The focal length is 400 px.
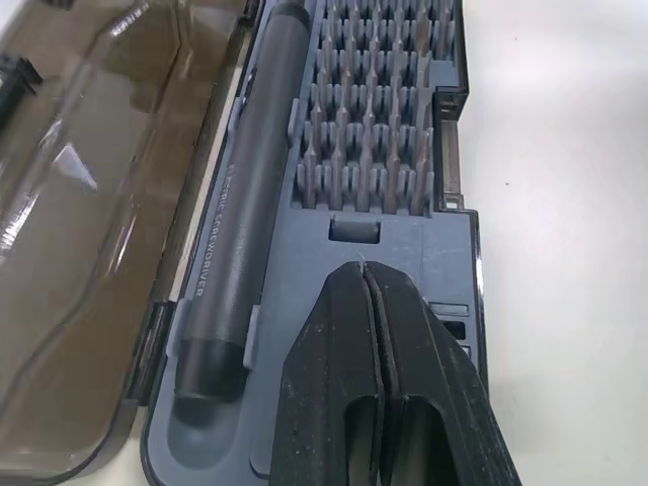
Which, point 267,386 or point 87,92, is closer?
point 267,386

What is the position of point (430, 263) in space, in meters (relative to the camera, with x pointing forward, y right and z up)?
(0.107, 0.028, -0.005)

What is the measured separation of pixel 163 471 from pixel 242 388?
2.5 cm

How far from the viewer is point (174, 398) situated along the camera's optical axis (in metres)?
0.095

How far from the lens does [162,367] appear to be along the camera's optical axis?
10.0cm

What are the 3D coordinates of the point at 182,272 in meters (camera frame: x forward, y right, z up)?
(0.121, -0.043, -0.008)

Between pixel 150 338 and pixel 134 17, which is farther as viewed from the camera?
pixel 134 17

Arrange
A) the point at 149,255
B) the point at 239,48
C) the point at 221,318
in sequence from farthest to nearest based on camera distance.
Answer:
the point at 239,48
the point at 149,255
the point at 221,318

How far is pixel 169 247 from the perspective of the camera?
0.409 feet

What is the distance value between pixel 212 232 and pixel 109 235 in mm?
42

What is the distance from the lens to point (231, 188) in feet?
0.365

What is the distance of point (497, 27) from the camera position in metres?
0.159

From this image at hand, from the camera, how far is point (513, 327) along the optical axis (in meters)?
0.112

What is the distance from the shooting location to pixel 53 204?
0.428 feet

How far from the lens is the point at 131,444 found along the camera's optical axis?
0.344 ft

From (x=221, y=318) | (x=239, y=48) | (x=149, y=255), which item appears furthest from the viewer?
(x=239, y=48)

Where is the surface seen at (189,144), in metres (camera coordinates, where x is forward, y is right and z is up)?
(0.144, -0.049, 0.037)

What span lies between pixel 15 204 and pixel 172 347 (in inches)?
3.22

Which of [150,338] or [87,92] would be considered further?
[87,92]

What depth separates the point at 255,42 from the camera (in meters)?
0.144

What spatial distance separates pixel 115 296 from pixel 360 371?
0.290 feet

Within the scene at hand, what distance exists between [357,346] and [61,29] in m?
0.194

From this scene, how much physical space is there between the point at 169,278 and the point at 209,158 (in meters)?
0.045
